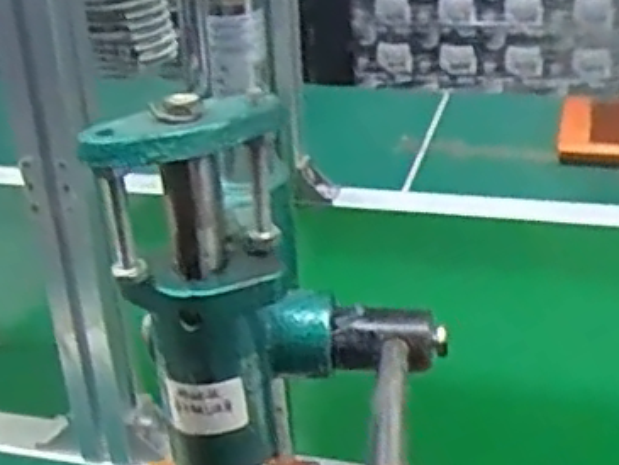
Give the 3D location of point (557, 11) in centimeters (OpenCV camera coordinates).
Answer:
(53.2, -47.5, 205.3)

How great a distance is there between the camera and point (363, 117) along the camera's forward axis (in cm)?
121.6

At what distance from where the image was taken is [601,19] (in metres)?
2.072

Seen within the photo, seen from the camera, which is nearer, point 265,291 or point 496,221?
point 265,291

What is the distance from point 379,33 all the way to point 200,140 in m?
1.831

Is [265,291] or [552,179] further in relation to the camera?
[552,179]

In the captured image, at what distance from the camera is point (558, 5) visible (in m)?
2.047

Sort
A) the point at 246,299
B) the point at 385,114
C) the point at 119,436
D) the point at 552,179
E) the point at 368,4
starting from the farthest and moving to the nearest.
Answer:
the point at 368,4
the point at 385,114
the point at 552,179
the point at 119,436
the point at 246,299

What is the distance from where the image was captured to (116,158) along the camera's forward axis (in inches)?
13.01

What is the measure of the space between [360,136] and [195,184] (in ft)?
2.897

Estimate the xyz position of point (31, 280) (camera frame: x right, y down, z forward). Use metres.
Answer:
(-0.320, 0.056, 1.086)

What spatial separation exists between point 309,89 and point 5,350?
58.6 cm

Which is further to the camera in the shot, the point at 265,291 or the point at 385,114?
the point at 385,114

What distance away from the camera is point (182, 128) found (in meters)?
0.337

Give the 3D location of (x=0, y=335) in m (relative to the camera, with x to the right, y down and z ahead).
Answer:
(-0.261, 0.087, 0.796)

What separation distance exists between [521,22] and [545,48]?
85 mm

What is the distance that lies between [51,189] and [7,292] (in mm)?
553

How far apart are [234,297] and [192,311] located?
0.66 inches

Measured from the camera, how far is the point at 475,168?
1.077 meters

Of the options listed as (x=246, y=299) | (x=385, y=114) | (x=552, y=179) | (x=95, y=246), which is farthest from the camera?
(x=385, y=114)

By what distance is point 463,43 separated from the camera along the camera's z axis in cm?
209.9

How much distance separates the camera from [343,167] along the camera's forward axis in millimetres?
1224

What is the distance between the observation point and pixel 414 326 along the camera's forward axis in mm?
399
